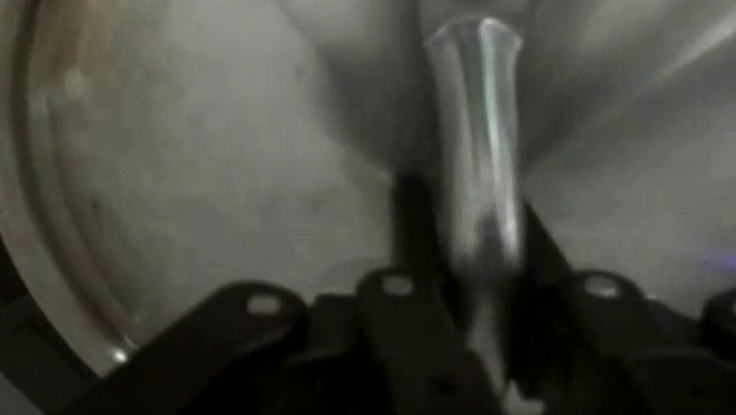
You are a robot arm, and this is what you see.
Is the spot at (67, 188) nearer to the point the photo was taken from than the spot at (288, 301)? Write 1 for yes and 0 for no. 0
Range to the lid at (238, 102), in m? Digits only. 0.168
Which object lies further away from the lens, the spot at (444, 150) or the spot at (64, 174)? spot at (64, 174)
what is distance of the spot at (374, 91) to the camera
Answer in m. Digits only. 0.164
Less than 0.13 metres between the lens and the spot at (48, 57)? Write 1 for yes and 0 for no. 0
